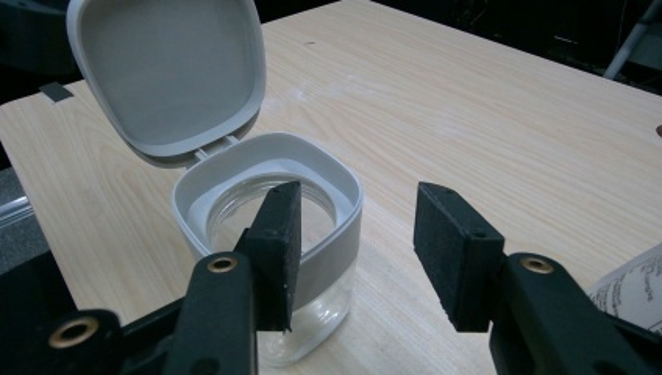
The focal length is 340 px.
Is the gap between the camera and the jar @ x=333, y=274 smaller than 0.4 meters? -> yep
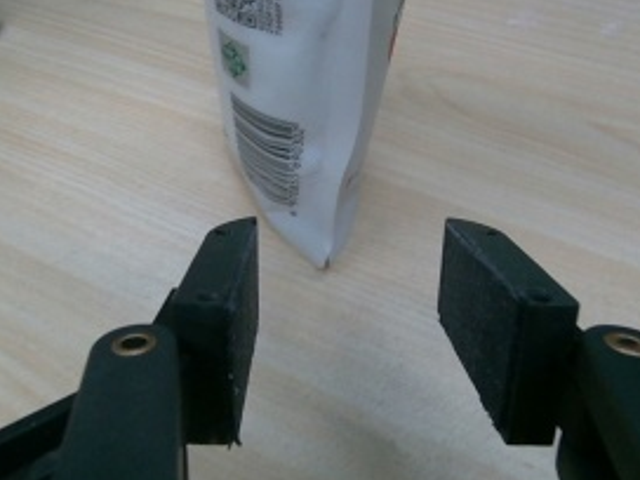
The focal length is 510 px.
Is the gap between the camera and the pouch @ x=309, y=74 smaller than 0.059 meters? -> nope
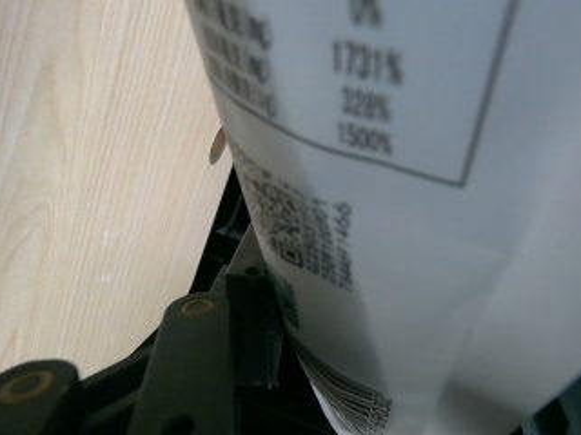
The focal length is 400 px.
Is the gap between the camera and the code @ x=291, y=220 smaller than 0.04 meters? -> nope
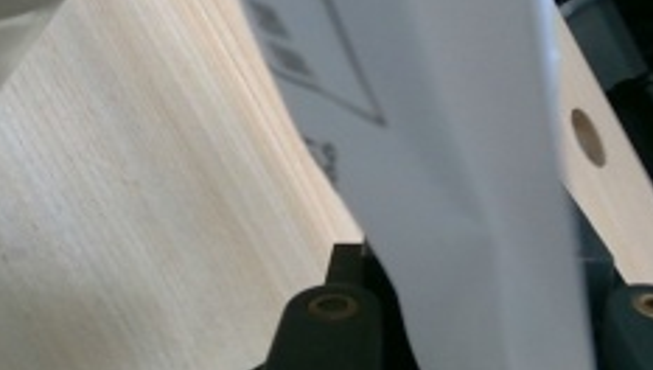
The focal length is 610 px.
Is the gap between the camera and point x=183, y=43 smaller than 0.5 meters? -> yep
